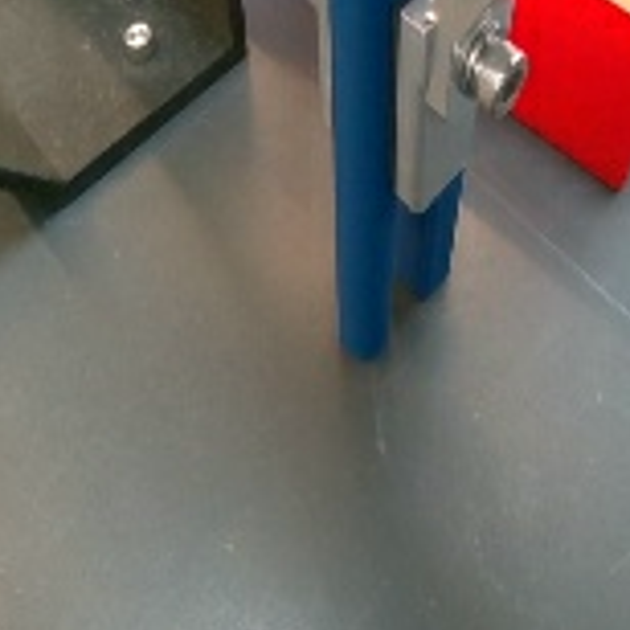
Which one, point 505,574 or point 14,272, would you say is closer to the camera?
point 505,574

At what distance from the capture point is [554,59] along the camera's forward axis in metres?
0.197

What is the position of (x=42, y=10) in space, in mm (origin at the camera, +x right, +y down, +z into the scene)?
(-104, -88, 246)

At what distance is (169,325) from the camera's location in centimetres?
19.5

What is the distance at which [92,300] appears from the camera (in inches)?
7.89

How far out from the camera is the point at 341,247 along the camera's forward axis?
0.538 feet

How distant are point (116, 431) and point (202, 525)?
0.033 m

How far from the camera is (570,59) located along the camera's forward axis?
193mm

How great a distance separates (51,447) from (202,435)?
4.1 centimetres

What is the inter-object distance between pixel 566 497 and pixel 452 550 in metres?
0.033

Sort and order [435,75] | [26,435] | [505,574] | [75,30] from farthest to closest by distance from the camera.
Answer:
[75,30] > [26,435] > [505,574] > [435,75]

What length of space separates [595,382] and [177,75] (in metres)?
0.160

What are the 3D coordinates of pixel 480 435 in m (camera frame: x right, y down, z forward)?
(0.046, 0.025, 0.176)

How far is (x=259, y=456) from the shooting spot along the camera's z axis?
17.8 centimetres

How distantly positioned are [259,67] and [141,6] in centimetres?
5.0

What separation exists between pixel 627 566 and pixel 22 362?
0.565ft

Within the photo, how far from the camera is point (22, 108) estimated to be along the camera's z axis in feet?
0.737

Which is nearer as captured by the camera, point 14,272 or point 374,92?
point 374,92

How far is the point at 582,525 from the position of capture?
0.540 feet

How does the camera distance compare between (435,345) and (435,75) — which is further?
(435,345)

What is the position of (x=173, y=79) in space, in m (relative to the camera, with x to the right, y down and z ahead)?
(-0.050, -0.063, 0.228)

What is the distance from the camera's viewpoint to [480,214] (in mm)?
206

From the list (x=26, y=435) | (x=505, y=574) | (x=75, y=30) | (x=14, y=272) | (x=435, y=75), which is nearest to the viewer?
(x=435, y=75)
